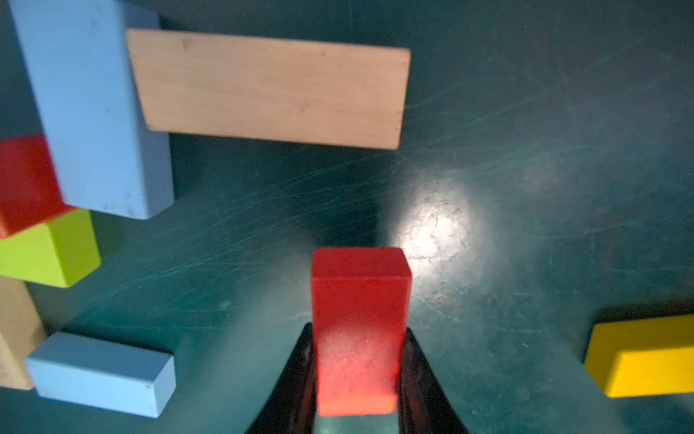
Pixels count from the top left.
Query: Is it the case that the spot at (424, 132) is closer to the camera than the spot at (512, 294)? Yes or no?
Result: yes
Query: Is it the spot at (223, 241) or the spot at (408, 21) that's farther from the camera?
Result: the spot at (223, 241)
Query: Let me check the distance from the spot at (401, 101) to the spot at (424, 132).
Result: about 2.1 cm
